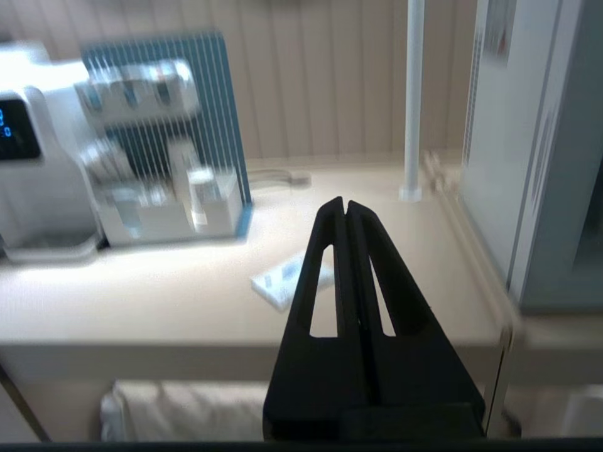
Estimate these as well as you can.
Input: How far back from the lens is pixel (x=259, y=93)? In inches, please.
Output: 43.5
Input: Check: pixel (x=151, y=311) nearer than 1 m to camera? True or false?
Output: true
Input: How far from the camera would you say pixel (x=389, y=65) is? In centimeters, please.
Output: 104.8
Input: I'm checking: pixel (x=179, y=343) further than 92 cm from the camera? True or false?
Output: false
